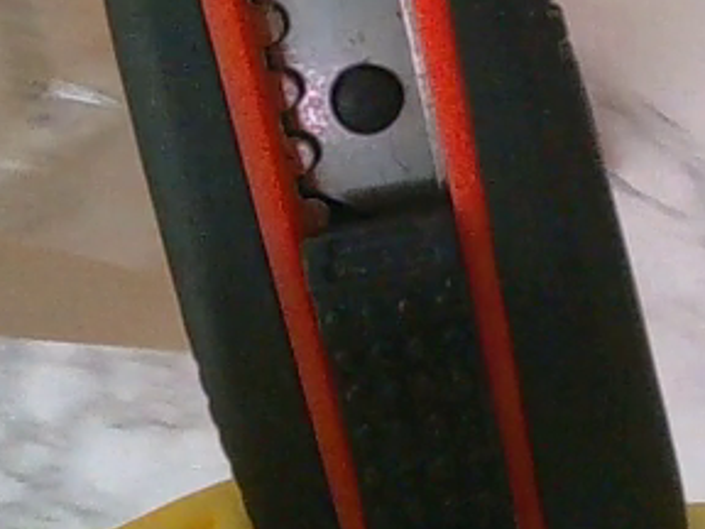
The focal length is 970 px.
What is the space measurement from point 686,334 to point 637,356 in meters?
0.21

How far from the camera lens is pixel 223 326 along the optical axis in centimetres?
7.9

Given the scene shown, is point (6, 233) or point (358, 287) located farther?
point (6, 233)

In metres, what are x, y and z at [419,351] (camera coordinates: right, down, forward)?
(0.005, 0.007, 0.076)

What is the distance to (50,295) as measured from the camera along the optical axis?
0.22 m

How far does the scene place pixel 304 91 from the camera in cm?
7.8

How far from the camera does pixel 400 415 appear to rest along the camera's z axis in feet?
0.26

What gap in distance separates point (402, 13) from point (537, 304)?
25mm

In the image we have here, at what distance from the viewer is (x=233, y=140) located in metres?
0.08

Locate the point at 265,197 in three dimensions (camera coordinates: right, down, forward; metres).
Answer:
(-0.007, -0.005, 0.078)

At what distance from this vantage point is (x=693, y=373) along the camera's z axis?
274 mm

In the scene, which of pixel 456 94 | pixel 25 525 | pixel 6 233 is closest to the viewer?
pixel 456 94

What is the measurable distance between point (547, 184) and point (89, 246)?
0.15m

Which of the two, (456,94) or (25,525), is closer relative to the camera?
(456,94)

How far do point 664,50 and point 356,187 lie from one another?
240 mm

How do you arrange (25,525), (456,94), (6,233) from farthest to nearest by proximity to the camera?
(25,525) → (6,233) → (456,94)

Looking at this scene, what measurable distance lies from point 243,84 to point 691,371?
23.0 cm

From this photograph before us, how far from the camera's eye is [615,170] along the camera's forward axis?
293mm

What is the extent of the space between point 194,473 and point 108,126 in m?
0.20

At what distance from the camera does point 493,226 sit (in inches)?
2.92

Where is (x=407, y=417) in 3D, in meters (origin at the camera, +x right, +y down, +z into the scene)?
(0.005, 0.012, 0.078)

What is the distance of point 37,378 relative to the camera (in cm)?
39.2
